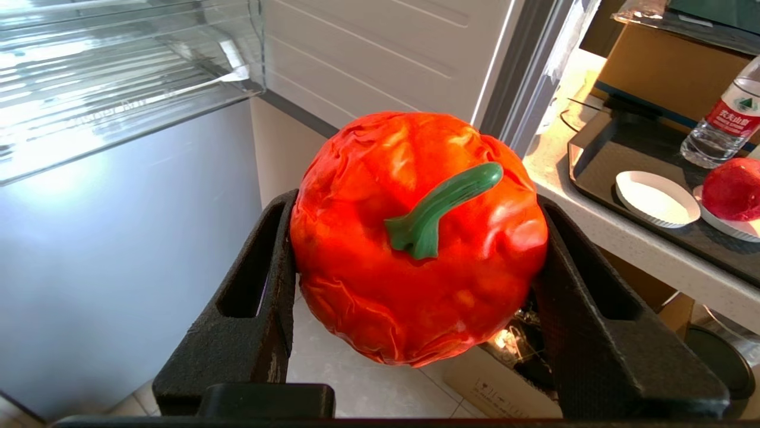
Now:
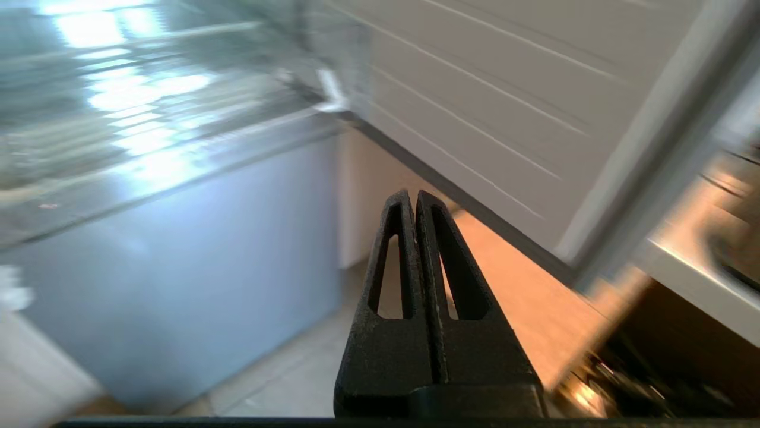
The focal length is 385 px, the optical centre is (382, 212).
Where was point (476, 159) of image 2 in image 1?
[367, 109]
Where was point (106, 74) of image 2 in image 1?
out of view
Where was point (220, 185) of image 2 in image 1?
[123, 162]
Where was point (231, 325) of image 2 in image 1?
[152, 313]
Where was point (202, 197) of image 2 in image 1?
[104, 175]
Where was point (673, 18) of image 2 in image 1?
out of view
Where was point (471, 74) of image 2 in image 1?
[354, 31]
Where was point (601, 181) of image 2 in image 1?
[463, 114]
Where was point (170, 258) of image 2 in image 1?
[73, 243]
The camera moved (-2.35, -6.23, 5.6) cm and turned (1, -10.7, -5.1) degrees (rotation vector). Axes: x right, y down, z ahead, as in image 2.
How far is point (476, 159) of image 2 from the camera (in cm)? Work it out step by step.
In image 1: (367, 109)
Lens distortion: small
Corrected for the turn = (367, 109) rotated by (-1, 10.7, 5.1) degrees = (448, 117)
Disparity in y = 117 - 159 = -42 px
Pixels from centre = 117 - 212 = -95 px
Depth = (focal length × move down - pixels from centre × move ahead) / disparity = (385 × (-6.23) - (-95) × 5.6) / (-42) = (-2398.55 - (-532)) / (-42) = -1866.55 / (-42) = 44.4 cm
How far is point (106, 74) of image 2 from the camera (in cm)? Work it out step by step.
In image 1: out of view, so can't triangulate
Estimated depth ≈ 57.7 cm
